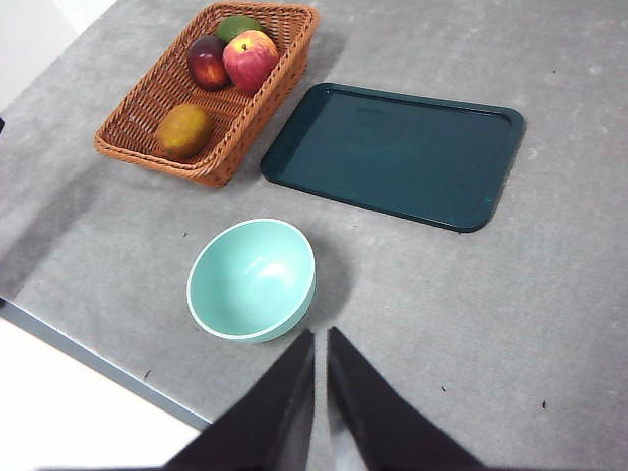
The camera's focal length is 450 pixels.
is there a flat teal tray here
Yep.
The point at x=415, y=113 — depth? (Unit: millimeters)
532 mm.
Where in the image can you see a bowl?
x=252, y=279
